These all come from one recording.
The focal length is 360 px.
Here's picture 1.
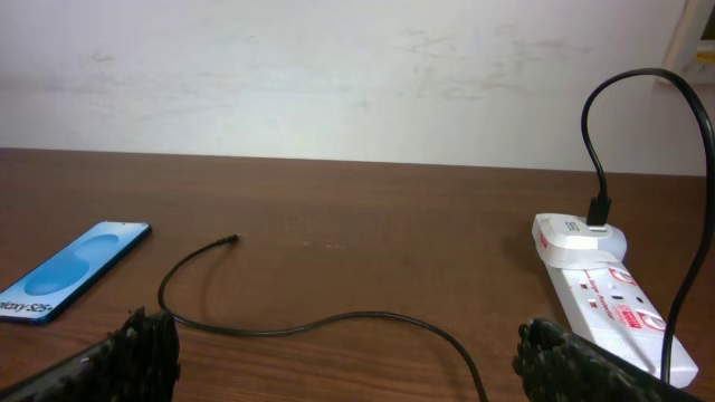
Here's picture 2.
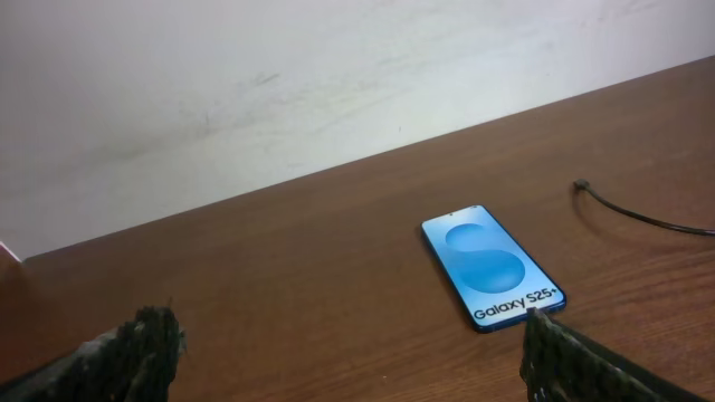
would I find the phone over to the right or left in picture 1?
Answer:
left
